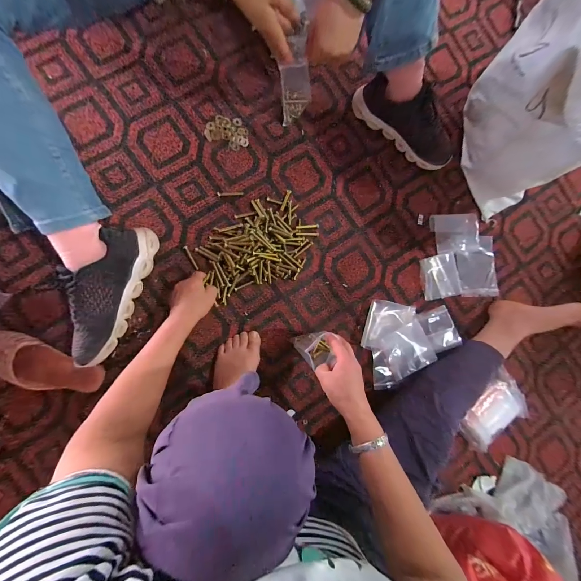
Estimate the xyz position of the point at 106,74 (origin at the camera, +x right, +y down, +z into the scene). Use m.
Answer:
(-0.375, -0.440, 0.533)

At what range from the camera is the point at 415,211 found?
61.5 centimetres

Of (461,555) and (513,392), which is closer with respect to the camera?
(461,555)

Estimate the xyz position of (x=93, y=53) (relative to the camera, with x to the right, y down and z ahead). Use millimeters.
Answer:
(-399, -478, 528)

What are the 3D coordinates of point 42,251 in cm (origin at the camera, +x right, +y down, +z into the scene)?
(-49.1, -7.7, 51.7)

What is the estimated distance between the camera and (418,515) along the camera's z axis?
12.67 inches

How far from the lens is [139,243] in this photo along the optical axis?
1.536 feet

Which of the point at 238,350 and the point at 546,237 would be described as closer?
the point at 238,350

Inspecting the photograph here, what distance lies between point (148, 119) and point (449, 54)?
0.72 meters

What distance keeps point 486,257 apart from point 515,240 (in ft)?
0.26

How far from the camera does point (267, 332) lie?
55.8 centimetres

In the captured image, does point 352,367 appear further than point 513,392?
No

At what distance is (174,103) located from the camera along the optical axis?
0.54 metres

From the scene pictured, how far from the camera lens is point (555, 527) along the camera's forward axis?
627 mm

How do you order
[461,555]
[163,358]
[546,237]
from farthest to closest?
[546,237]
[461,555]
[163,358]

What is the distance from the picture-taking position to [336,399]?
0.39 metres

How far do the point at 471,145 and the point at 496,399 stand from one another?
0.58 metres

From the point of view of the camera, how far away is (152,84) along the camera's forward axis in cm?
54.1

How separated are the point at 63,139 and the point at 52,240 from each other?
0.529ft

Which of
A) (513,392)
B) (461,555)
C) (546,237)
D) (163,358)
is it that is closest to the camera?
(163,358)

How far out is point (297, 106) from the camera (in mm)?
554

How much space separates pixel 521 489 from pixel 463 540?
22.4 centimetres

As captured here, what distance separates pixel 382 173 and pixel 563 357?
0.68 meters
